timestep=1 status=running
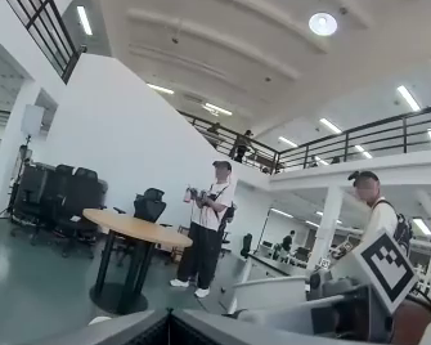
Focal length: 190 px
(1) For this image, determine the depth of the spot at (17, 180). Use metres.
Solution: About 2.01 m
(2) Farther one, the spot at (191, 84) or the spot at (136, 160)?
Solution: The spot at (191, 84)
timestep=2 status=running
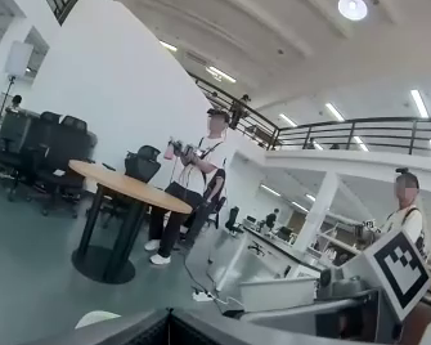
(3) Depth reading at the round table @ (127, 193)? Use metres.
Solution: About 0.92 m
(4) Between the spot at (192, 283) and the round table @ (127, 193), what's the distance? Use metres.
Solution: About 1.28 m
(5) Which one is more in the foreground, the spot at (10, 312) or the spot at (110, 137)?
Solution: The spot at (10, 312)
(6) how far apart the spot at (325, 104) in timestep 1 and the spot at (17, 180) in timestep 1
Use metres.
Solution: About 7.46 m
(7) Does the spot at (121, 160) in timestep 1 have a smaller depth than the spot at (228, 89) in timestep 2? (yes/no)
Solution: Yes
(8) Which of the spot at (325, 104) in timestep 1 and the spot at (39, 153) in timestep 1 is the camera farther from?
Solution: The spot at (325, 104) in timestep 1
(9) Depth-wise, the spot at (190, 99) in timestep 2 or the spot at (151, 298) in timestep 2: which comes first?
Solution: The spot at (151, 298) in timestep 2
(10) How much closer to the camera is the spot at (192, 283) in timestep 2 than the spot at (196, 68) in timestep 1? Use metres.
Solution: 4.84 m
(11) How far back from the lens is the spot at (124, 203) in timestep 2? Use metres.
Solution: About 2.11 m
